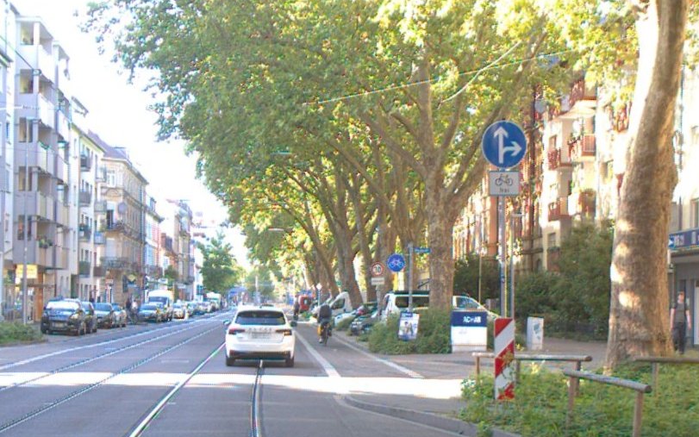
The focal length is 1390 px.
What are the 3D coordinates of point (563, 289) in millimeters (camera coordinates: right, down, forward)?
(9968, 3152, 65453)

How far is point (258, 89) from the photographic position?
163ft

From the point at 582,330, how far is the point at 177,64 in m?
21.2

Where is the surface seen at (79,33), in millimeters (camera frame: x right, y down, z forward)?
(-9567, -6248, 49320)

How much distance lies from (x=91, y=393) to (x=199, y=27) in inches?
842

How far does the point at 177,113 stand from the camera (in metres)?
58.9

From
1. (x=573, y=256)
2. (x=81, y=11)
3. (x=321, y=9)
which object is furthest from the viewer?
(x=573, y=256)

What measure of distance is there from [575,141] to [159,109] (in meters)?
30.3

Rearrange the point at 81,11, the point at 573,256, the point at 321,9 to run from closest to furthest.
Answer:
1. the point at 321,9
2. the point at 81,11
3. the point at 573,256

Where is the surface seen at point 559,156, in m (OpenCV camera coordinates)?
(11.68, -3.28, 78.47)

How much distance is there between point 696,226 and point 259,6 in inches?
679

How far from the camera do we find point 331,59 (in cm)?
4336

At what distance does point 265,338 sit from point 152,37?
62.9 feet

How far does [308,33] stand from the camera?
45216mm

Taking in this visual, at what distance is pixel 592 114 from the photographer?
73753 mm

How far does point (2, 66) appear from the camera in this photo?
78.2 m

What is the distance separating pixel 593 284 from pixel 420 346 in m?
14.6

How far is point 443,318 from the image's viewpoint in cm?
4765

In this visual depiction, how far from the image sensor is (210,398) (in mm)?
22387

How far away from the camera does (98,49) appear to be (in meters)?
50.3

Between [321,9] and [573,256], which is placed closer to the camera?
[321,9]

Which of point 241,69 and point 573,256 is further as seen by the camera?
point 573,256
